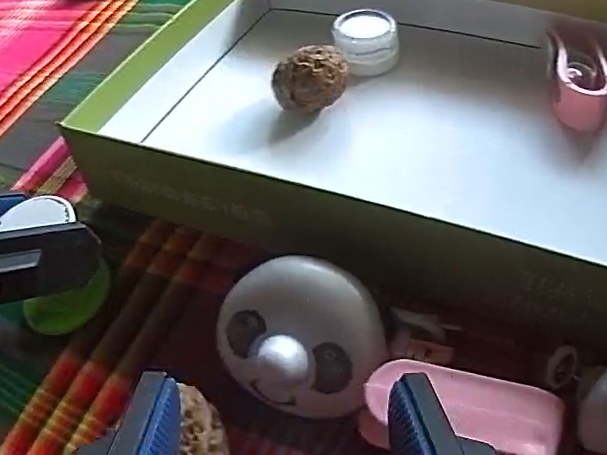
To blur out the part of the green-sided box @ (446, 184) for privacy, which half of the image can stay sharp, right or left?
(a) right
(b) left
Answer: b
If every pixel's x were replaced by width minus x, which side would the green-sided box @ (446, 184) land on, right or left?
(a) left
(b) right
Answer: a
